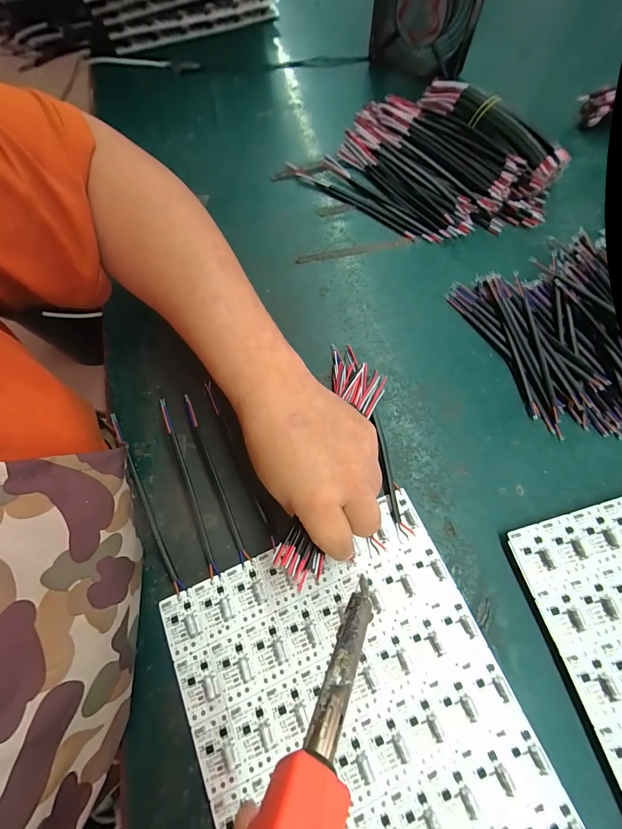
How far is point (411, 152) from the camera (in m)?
0.35
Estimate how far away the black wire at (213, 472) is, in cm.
27.3
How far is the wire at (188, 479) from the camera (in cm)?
26.6
